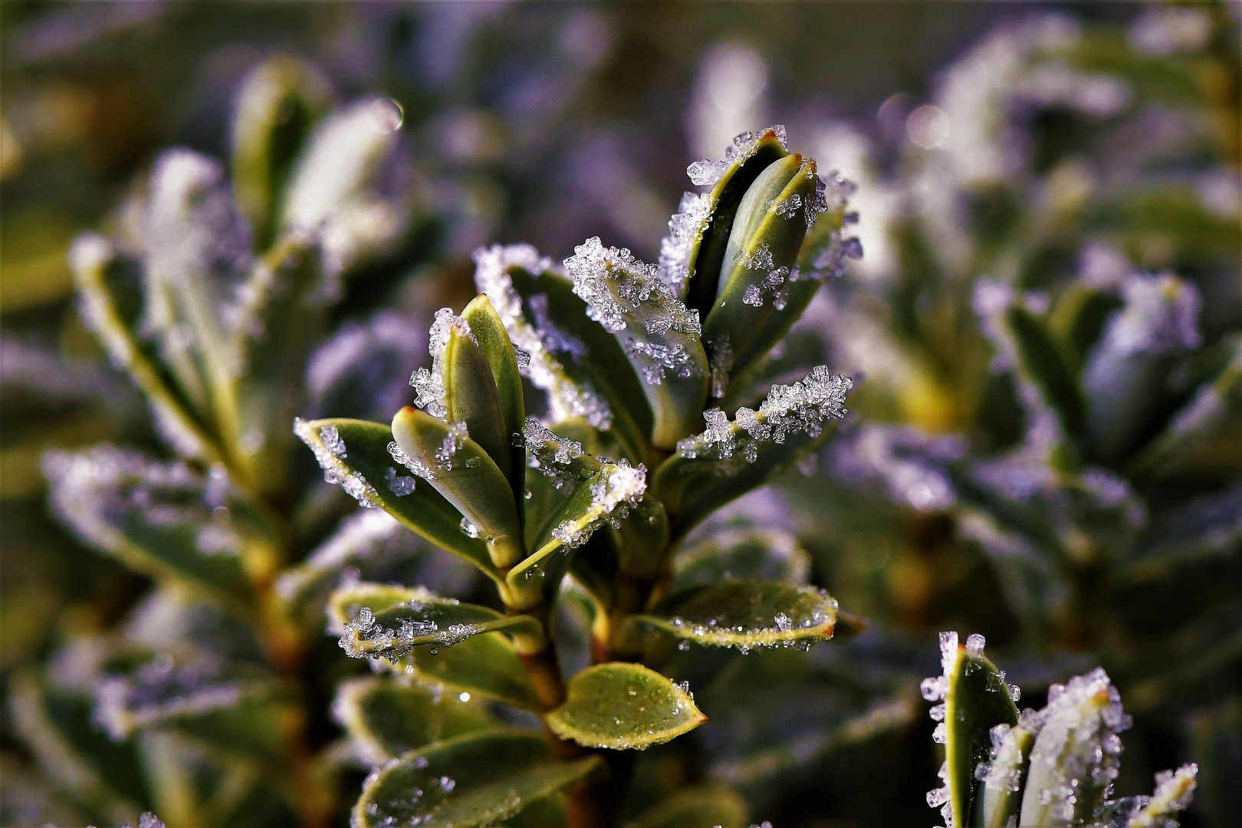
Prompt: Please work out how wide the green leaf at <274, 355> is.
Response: 0.3 inches

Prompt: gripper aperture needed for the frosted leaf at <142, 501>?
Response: 0.4 inches

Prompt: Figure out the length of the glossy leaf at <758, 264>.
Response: 0.7 inches

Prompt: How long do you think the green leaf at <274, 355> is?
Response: 1.0 inches

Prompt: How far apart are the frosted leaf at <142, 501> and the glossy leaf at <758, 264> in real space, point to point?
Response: 2.7 inches

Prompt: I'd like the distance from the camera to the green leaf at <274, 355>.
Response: 5.9 inches

